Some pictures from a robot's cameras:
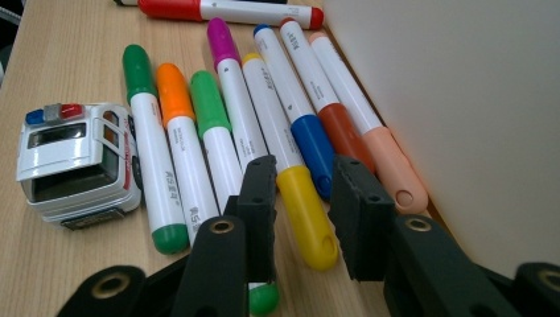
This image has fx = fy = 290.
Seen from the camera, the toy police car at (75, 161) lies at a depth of 10.9 cm.
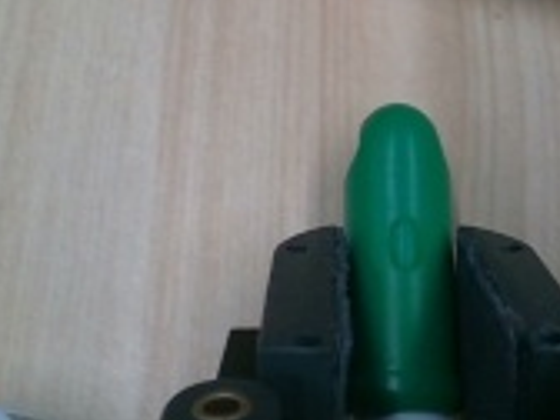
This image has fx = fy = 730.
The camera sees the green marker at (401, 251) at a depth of 8.8 cm.
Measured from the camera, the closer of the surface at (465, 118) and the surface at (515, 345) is the surface at (515, 345).
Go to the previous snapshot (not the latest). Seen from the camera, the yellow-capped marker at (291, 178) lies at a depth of 13.6 cm.
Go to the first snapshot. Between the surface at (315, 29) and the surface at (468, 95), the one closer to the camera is the surface at (468, 95).
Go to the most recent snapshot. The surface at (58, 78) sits 13.1 cm from the camera.
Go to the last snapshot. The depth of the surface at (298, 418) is 6.9 cm.
